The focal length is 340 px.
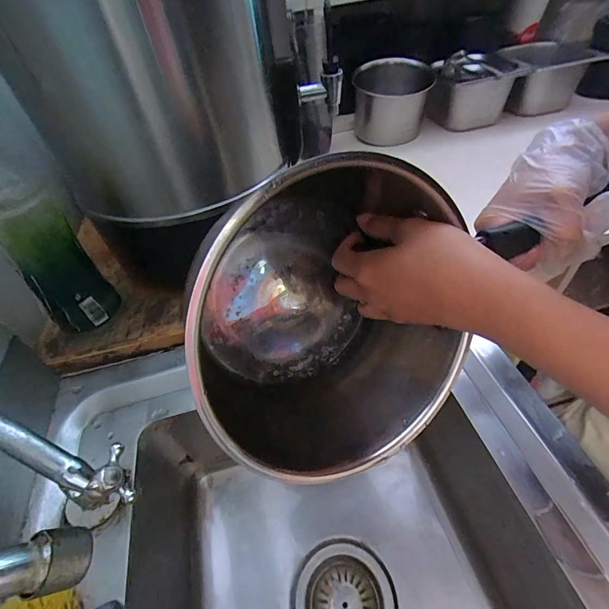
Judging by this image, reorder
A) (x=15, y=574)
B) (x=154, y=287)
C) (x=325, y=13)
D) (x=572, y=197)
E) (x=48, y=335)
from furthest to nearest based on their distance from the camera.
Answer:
1. (x=325, y=13)
2. (x=154, y=287)
3. (x=48, y=335)
4. (x=572, y=197)
5. (x=15, y=574)

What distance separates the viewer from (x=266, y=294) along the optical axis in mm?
275

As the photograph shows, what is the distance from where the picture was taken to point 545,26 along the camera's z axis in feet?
2.575

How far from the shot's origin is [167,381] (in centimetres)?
37.3

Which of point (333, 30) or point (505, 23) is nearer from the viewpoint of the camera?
point (333, 30)

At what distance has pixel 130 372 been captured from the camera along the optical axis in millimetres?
381

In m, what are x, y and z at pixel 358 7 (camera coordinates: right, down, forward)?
(0.098, -0.539, 0.624)

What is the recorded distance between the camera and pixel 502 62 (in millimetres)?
728

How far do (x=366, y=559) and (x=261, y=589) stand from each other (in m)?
0.128

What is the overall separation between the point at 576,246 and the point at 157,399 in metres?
0.393

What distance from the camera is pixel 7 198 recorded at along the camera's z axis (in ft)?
0.961

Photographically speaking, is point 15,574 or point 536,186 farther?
point 536,186

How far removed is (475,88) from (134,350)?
72.1cm

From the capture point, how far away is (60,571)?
0.434 feet

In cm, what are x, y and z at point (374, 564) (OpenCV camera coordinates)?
(8.2, 30.3, 40.0)

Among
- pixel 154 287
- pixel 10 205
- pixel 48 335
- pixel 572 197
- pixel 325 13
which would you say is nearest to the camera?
pixel 572 197

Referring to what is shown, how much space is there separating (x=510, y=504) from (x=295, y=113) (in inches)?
19.06

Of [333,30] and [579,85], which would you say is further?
[579,85]

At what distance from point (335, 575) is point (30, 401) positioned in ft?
1.279

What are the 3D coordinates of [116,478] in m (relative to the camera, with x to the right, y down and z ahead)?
(-0.146, 0.135, 0.267)

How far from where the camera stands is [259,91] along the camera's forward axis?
0.524 metres

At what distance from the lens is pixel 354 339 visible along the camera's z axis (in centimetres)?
31.8
